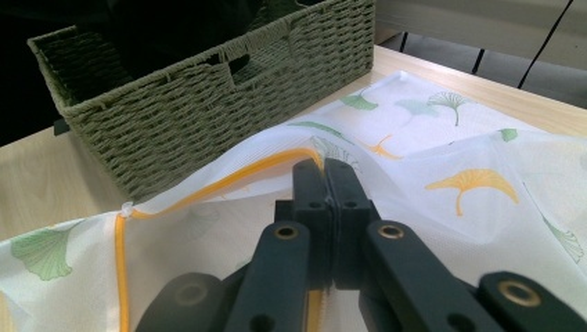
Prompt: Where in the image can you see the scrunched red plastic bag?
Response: No scrunched red plastic bag visible.

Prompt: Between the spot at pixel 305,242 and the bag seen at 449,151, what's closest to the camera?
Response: The spot at pixel 305,242.

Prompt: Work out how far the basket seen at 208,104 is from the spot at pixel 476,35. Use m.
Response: Roughly 1.435 metres.

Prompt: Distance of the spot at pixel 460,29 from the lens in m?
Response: Roughly 1.341 metres.

